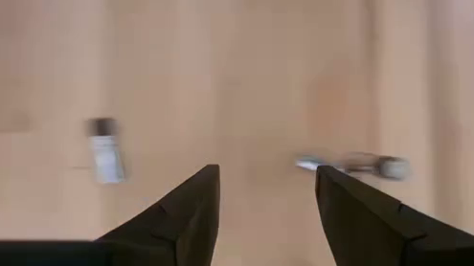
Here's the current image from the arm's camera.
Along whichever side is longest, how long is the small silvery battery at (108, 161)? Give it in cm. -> approximately 4.4 cm
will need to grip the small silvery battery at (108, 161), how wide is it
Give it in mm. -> approximately 15 mm
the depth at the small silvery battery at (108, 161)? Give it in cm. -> approximately 20.4 cm
